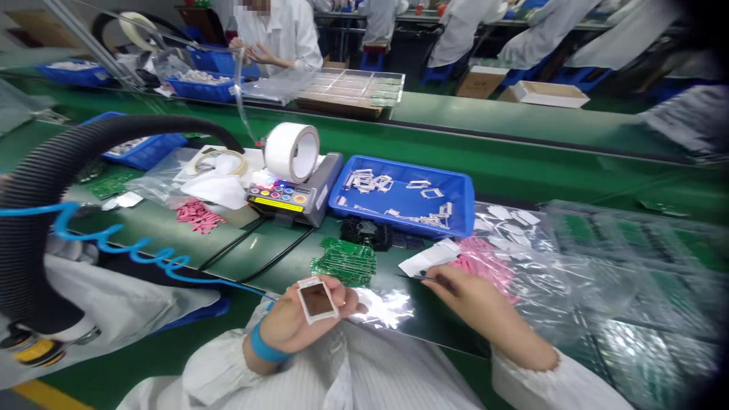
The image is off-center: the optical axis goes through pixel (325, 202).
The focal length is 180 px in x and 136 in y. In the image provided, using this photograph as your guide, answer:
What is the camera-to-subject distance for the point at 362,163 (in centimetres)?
40.5

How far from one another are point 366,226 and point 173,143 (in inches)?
23.21

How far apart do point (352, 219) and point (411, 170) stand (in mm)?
194

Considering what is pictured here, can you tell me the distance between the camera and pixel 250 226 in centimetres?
37.8

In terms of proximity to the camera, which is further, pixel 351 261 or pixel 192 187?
pixel 351 261

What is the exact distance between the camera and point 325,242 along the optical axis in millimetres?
341

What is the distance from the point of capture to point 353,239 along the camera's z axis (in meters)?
0.348

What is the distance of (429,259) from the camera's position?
320 millimetres

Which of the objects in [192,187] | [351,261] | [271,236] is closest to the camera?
[192,187]

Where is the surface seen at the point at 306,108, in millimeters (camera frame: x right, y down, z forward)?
(-71, -464, 661)

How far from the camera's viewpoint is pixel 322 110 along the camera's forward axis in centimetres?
65.6

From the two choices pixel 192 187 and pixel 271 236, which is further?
pixel 271 236

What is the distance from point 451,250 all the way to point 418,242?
5.5cm

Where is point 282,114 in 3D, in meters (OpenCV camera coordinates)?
(-0.170, -0.466, 0.712)

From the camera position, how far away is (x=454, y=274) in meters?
0.238

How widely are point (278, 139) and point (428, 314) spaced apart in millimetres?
429

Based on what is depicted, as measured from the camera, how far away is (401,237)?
0.349 m

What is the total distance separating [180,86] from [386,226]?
981 mm

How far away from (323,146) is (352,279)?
0.618 metres

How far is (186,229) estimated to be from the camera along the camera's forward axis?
37.3cm

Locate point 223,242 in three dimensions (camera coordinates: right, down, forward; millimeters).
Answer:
(-201, 105, 352)

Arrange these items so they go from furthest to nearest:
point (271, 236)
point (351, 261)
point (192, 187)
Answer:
point (271, 236), point (351, 261), point (192, 187)
